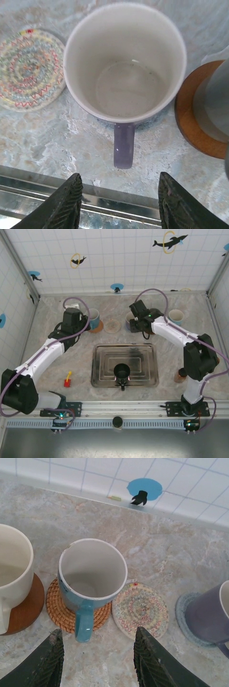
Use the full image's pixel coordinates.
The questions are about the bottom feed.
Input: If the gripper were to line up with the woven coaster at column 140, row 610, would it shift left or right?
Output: Right.
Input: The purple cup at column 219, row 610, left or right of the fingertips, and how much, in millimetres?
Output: Right: 174 mm.
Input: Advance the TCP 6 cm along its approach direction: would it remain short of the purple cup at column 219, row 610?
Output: Yes.
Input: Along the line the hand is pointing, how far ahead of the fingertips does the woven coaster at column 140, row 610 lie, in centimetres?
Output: ~19.0 cm.
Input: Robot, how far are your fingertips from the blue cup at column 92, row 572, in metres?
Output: ~0.193 m.
